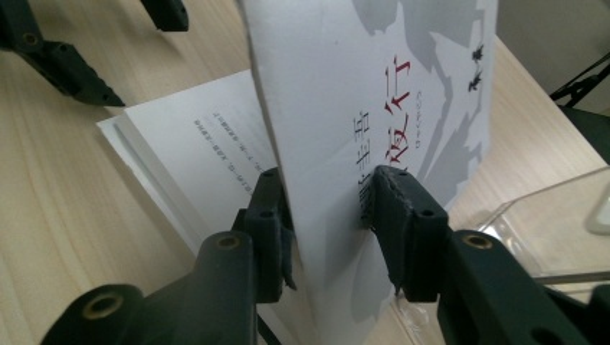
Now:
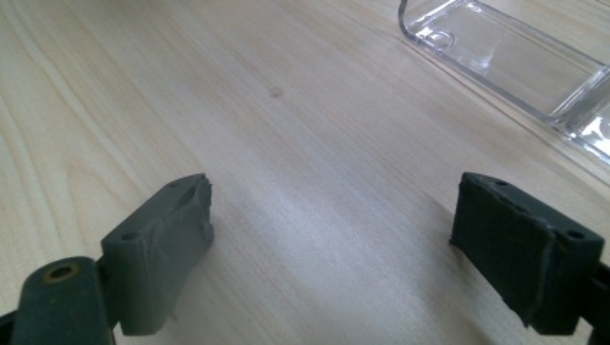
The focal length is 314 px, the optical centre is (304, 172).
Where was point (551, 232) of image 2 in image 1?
on the gripper
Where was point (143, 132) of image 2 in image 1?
out of view
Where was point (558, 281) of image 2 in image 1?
on the gripper
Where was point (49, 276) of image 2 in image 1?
on the gripper
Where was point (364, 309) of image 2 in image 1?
out of view
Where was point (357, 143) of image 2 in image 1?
out of view
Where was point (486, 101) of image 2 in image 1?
out of view
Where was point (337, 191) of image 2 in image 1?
out of view
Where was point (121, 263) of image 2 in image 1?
on the gripper
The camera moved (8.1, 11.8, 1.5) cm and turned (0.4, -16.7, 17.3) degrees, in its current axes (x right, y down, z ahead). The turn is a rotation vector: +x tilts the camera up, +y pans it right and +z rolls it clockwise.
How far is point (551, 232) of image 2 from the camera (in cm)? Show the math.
In image 1: it moves with the camera, so can't triangulate
Estimated depth ≈ 6.1 cm
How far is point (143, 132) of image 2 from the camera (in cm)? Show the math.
In image 1: out of view, so can't triangulate
Estimated depth ≈ 12.5 cm
